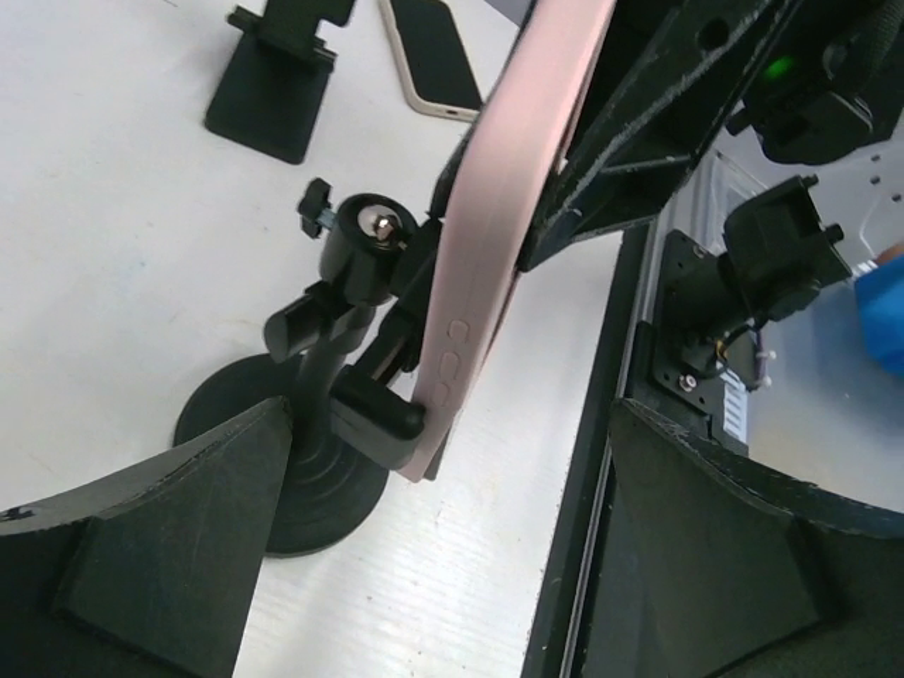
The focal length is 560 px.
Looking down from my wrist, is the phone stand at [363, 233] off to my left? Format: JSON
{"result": true}
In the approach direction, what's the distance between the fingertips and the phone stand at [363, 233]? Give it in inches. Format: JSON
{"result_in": 2.0}
